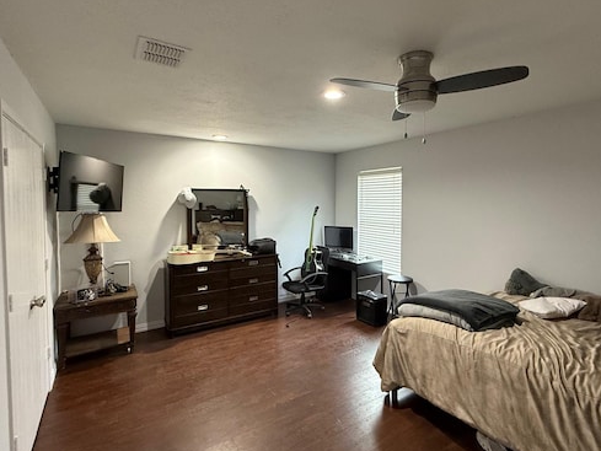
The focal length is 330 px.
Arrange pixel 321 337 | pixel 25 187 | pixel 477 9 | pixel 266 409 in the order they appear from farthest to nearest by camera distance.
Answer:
pixel 321 337, pixel 266 409, pixel 25 187, pixel 477 9

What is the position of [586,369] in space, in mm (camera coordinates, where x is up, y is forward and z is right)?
(-805, 1756, 1614)

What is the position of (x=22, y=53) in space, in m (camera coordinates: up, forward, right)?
(0.98, 1.93, -1.55)

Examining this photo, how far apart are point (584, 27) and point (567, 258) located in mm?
2156

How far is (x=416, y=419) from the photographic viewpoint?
2.44 metres

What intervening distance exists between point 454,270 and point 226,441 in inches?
116

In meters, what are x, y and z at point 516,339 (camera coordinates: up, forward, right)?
(-0.76, 2.10, 1.44)

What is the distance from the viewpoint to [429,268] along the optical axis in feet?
13.6

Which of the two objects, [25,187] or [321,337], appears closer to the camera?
[25,187]

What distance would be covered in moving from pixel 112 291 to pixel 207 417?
1859mm

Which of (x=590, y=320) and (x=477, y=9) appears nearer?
(x=477, y=9)

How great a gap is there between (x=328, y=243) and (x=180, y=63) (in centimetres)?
377

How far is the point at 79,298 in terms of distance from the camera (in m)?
3.44

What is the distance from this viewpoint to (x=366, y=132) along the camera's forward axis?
3.90 meters

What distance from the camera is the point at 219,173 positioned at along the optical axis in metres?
4.66

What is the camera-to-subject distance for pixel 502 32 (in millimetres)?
1540

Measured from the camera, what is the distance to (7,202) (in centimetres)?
180

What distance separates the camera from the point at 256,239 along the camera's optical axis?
4.97 meters

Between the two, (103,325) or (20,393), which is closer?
(20,393)

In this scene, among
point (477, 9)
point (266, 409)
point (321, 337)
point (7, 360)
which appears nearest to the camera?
point (477, 9)

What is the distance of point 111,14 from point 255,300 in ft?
11.8

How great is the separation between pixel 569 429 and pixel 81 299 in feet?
13.0

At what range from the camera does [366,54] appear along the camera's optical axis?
5.95 ft
